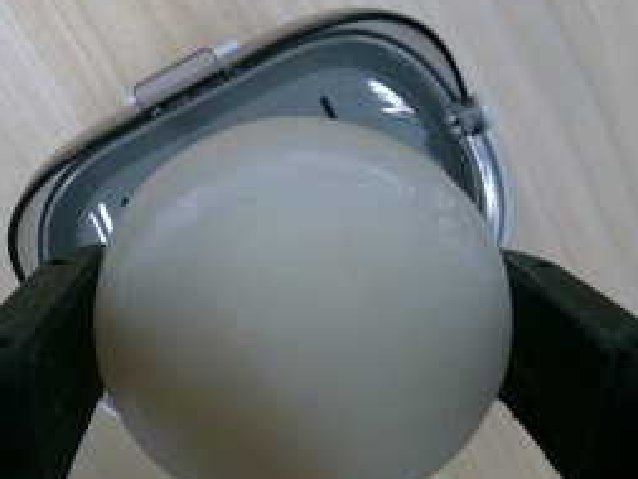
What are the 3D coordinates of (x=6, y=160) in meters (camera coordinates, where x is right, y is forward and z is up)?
(-0.107, 0.175, 0.027)

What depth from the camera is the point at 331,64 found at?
0.151 m

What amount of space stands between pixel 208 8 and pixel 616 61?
13.7 cm

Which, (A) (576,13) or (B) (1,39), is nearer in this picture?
(B) (1,39)

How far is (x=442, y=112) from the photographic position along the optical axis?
0.471 ft

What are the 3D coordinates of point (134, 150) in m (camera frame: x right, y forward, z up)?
(-0.051, 0.146, 0.025)

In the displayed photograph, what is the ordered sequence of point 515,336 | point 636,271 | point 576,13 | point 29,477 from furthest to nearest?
point 636,271 > point 576,13 > point 515,336 > point 29,477

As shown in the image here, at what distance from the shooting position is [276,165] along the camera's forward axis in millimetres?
75

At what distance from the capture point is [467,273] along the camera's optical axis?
0.081m

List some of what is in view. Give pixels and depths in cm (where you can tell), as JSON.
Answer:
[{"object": "grey oval holder", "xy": [455, 165]}, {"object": "whitish egg", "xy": [301, 323], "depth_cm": 7.7}]

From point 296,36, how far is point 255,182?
0.072 metres

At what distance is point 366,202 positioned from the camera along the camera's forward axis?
76 mm

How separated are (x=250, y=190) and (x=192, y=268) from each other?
0.013m

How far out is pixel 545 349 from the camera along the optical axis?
8.3cm

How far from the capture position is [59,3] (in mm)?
168

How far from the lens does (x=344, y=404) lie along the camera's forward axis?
0.264ft

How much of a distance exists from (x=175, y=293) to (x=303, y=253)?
19mm

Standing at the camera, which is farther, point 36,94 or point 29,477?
point 36,94
